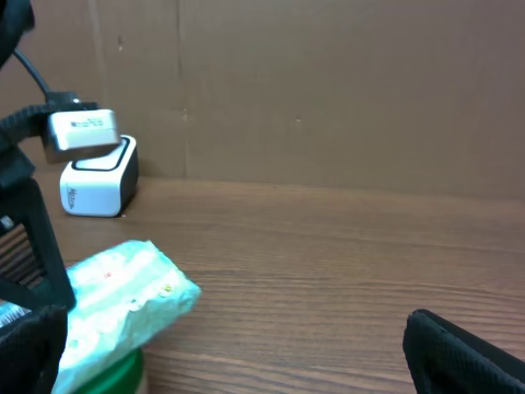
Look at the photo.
**Should the operator aim the camera further left or right to frame the teal packet @ x=136, y=293 in the middle?**
left

**From the camera's perspective, if the gripper moves sideways to knock the teal packet @ x=136, y=293 aside, is the gripper side farthest from the teal packet @ x=136, y=293 its left or right?**
right

